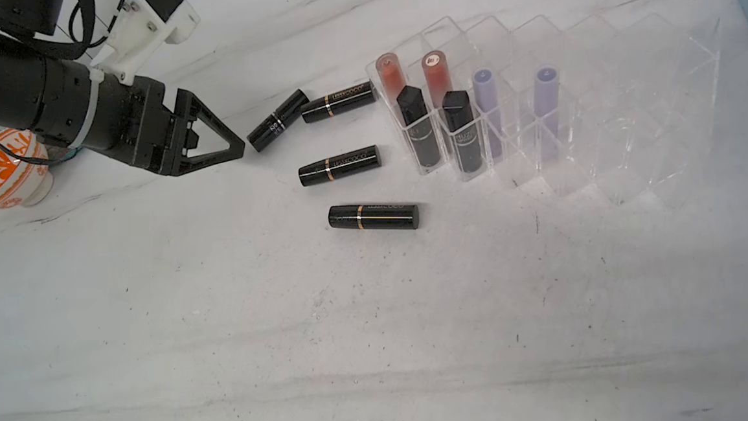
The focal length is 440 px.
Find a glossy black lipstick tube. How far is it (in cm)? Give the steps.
Position in the image: (361, 159)
Endpoints: (299, 177), (378, 155)
Apparent size = √((378 - 299)² + (177 - 155)²) = 82 px
Actual size ≈ 8.0 cm
Distance from the camera = focal length × actual size / apparent size = 440 × 8.0 / 82 = 42.9 cm
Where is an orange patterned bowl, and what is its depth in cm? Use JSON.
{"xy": [24, 181], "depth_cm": 53.4}
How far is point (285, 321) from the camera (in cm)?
37.7
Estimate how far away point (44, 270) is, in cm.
51.3
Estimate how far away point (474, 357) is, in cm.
31.4
